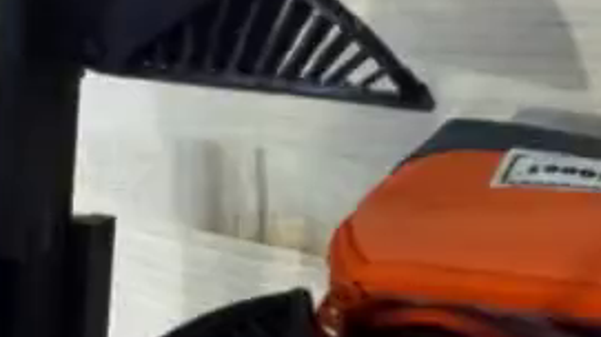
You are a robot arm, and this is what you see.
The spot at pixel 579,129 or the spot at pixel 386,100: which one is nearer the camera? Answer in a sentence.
Checking the spot at pixel 579,129 against the spot at pixel 386,100, the one with less depth is the spot at pixel 386,100.

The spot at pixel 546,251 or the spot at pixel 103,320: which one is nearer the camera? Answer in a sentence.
Checking the spot at pixel 546,251 against the spot at pixel 103,320, the one with less depth is the spot at pixel 546,251.

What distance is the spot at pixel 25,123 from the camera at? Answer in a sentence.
The depth of the spot at pixel 25,123 is 8.1 inches.

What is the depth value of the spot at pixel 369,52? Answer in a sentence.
From the viewpoint of this photo, the spot at pixel 369,52 is 8.5 inches away.

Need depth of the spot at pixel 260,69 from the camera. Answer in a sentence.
The spot at pixel 260,69 has a depth from the camera of 8.6 inches.

